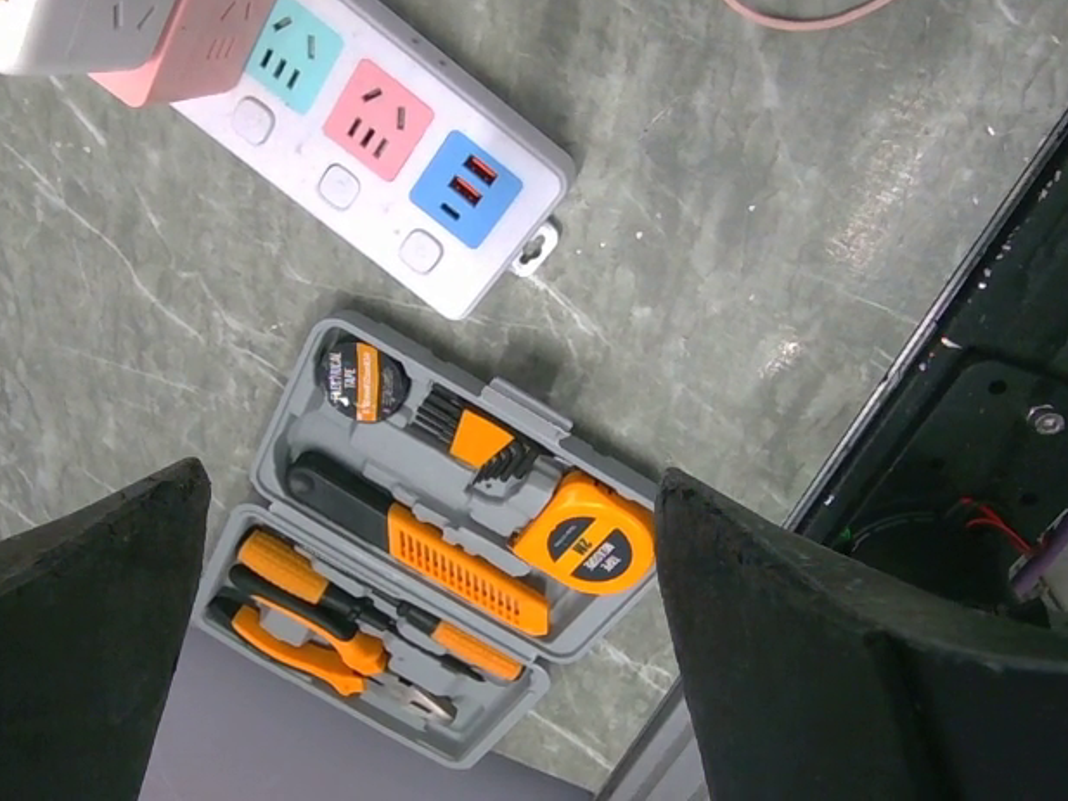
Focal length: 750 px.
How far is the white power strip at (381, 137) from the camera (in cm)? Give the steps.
Physical size ≈ 8.0 cm
Edge pixels: (318, 217), (445, 57)
Apparent size = √((445 − 318)² + (217 − 57)²) = 204 px
Depth = focal length × physical size ÷ apparent size = 750 × 8.0 ÷ 204 = 29.4 cm
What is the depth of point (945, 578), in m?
0.285
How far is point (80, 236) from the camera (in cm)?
37.8
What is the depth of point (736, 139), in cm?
28.3
